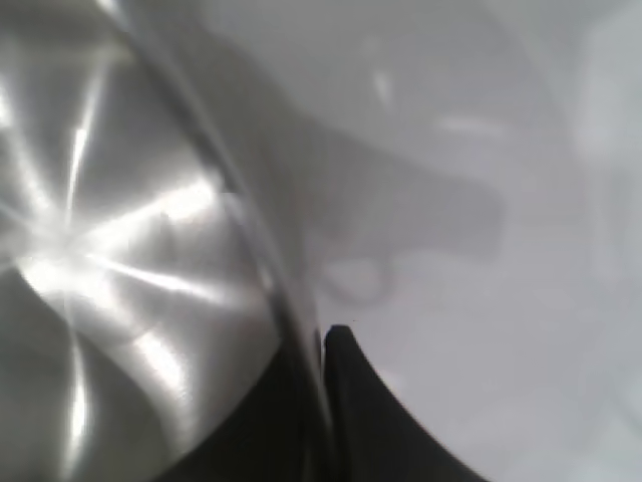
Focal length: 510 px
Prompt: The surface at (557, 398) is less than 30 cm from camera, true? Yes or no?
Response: yes

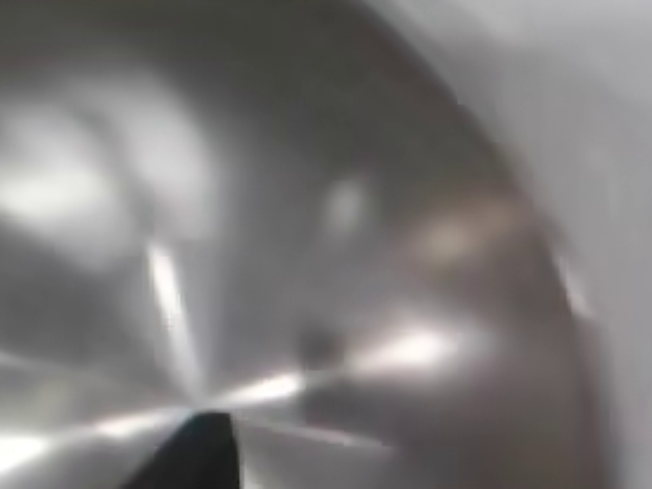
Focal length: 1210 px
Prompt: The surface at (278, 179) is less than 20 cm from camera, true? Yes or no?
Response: no

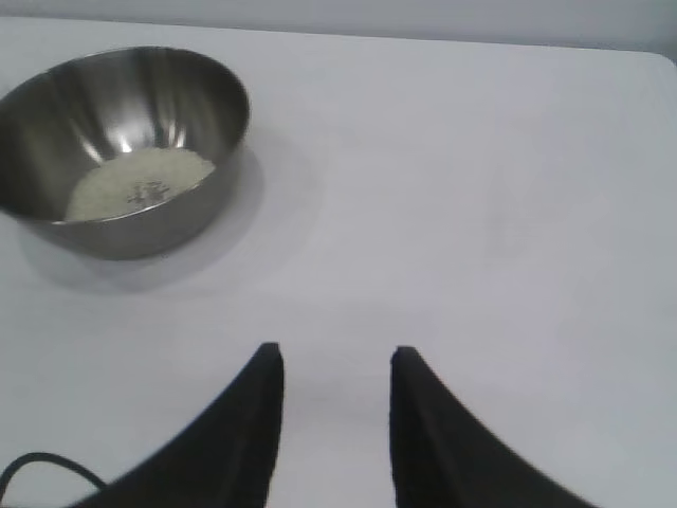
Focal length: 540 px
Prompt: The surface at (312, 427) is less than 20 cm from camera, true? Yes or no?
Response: no

